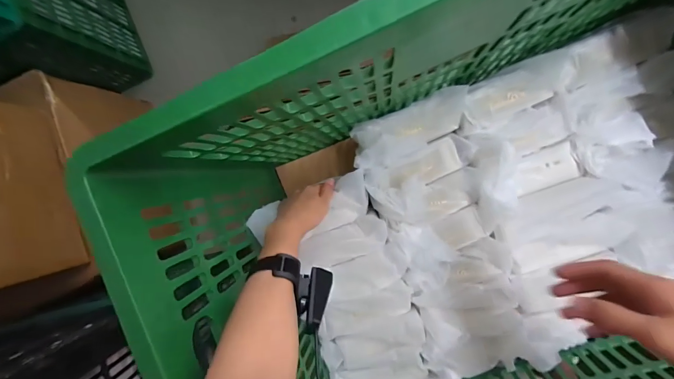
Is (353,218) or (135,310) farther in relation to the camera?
(353,218)

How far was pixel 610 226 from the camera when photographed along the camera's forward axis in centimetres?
45.1

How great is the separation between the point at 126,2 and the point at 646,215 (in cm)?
143.7

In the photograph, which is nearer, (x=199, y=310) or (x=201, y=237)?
(x=199, y=310)

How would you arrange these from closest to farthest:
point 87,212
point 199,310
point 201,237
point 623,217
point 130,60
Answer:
point 87,212 < point 199,310 < point 201,237 < point 623,217 < point 130,60

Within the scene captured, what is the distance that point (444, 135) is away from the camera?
1.614 feet

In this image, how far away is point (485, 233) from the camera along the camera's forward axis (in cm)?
48.8

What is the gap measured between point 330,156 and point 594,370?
49.8 centimetres

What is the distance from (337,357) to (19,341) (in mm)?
690

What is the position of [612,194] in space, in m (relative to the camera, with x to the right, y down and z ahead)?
(0.380, 0.007, 0.446)

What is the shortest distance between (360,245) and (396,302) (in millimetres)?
110

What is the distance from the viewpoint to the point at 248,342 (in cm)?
26.9

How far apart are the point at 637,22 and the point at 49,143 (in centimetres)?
109.5

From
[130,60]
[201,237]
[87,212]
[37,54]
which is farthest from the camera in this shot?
[130,60]

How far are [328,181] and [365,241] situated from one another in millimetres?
112

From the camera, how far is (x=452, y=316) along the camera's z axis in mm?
499

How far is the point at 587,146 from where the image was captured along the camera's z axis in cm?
45.2

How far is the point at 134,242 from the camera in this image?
0.273 metres

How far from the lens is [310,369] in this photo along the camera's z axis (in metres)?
0.482

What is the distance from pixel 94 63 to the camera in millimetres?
925

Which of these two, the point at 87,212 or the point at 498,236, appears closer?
the point at 87,212

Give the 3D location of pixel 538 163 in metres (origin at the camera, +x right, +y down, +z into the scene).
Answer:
(0.293, -0.038, 0.471)

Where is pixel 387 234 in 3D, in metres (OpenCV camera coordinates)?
(0.079, 0.070, 0.509)
